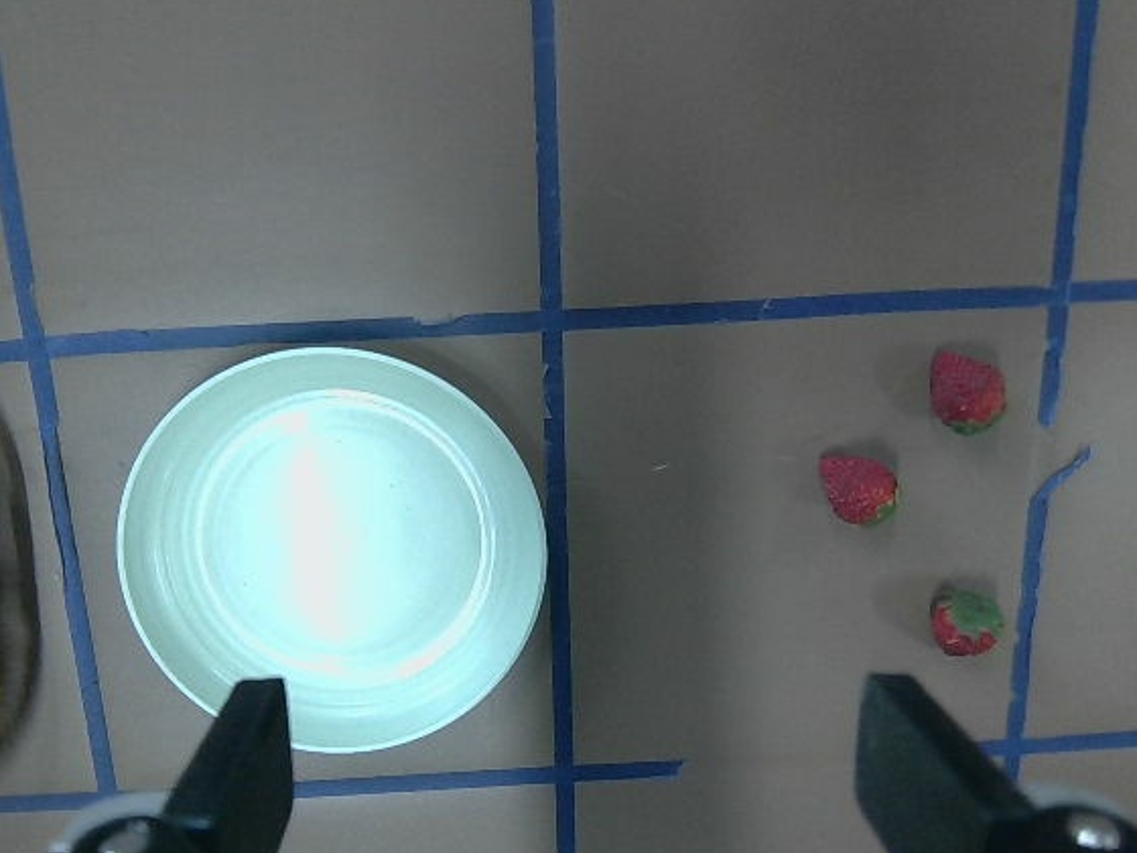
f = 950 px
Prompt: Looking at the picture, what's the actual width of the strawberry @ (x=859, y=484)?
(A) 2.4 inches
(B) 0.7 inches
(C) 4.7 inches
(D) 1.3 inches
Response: D

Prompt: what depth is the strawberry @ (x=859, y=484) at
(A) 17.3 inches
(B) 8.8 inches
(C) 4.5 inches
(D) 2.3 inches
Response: A

